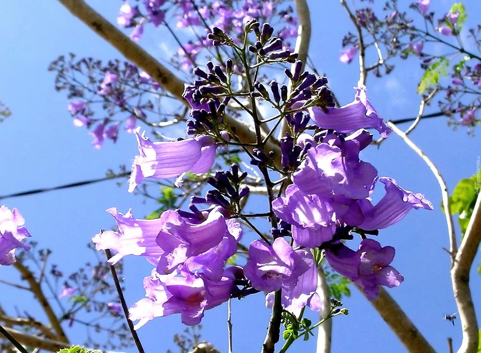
What's the camera's distance to the jacaranda blossom at (182, 295) (centimetres)? Round it. Just the number.
32

Seen from the camera, which is farther off, the point at (342, 186) or the point at (7, 259)?
point at (7, 259)

Compute the depth of the cluster of purple flowers at (292, 215) in camera coordinates. (in centimetres) Round it. Just the number.
32

If you measured straight from the jacaranda blossom at (182, 295) to the point at (344, 177) with a ruler, what would you get (centimetres)? Round it. Just the number.
9

What distance is the point at (306, 114) from the camera at (centimetres)? Round it. Just the number.
36

Give me the depth of the point at (344, 177). (in centimetres) Round it. Just the number.
32

Could you tell me how far apart the point at (342, 186) and the point at (306, 114) really are (centimetres)? Round it. Just the number.
6

